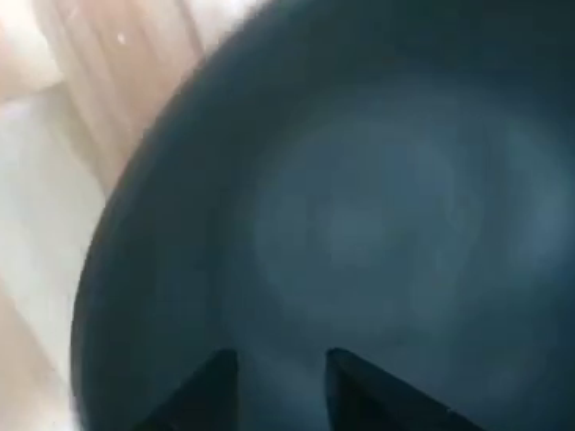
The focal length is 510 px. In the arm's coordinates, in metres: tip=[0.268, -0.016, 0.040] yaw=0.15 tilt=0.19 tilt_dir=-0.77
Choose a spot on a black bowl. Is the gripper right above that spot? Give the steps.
Black bowl: pixel (424, 192)
Where the gripper would land: (245, 250)
Offset right in the picture ≈ 0.051 m
Offset up in the picture ≈ 0.021 m
Picture right, in the arm's axes = (cos(yaw), sin(yaw)) = (cos(0.15), sin(0.15)) = (0.989, 0.149)
Picture up, in the arm's axes = (-sin(yaw), cos(yaw)) = (-0.149, 0.989)
Move = offset right × picture right + offset up × picture up = 0.051 × (0.989, 0.149) + 0.021 × (-0.149, 0.989) = (0.047, 0.028) m
Goal = tip + move = (0.268, -0.016) + (0.047, 0.028) = (0.315, 0.012) m
Distance to move = √(0.047² + 0.028²) = 0.055 m
Lined up (within 0.02 m)? 0.055 ≥ 0.02, so no
